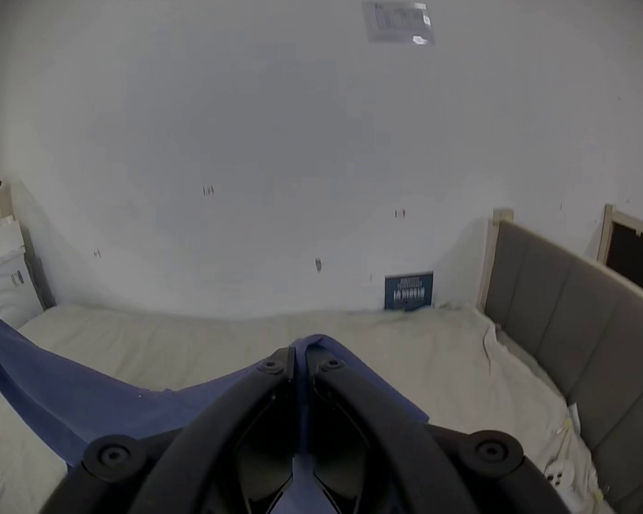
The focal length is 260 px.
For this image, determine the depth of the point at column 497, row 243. Roughly 71.0 centimeters
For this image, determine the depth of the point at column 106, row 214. Roughly 80.0 centimeters
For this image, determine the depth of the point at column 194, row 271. Roughly 87.2 centimeters
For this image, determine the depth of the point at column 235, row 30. Roughly 57.8 centimeters
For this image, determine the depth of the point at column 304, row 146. Roughly 72.4 centimeters
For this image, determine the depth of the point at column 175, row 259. Roughly 85.7 centimeters
